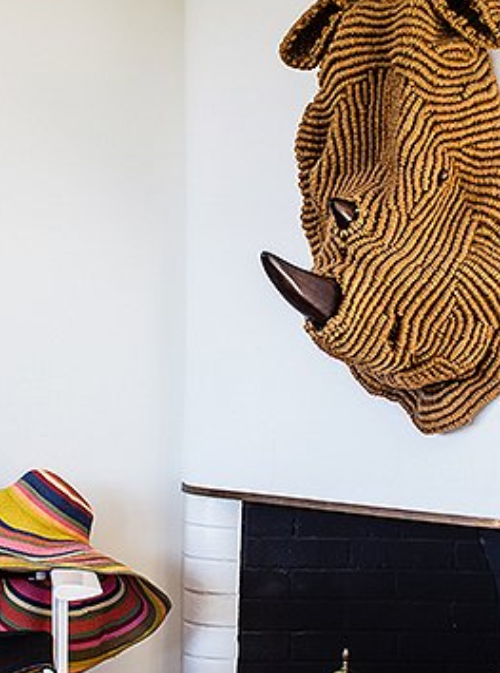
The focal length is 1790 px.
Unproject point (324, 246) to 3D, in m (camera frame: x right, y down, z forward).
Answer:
(0.14, -0.17, 3.36)

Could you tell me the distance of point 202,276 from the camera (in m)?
3.97

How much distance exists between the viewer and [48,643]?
361cm

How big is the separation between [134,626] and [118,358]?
0.65 metres

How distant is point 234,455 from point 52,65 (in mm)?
993

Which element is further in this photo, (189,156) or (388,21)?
(189,156)

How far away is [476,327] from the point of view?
334cm

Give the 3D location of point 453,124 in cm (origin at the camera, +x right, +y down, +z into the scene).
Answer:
(38, -39, 334)

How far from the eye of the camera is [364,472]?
3.70 meters

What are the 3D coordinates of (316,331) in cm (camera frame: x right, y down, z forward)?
(12, -1, 333)

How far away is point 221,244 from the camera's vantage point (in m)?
3.93

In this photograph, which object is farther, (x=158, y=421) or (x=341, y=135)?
(x=158, y=421)

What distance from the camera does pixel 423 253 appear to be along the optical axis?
3285mm

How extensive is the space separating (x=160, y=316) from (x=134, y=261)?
14 centimetres

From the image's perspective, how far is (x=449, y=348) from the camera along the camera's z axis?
10.9ft

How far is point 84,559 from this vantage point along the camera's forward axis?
12.0 feet

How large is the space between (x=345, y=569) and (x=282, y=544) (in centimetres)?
15

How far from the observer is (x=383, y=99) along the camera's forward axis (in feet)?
11.3

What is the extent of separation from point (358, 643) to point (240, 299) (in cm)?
81

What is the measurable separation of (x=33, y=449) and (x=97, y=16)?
3.28 feet

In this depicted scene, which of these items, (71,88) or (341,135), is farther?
(71,88)
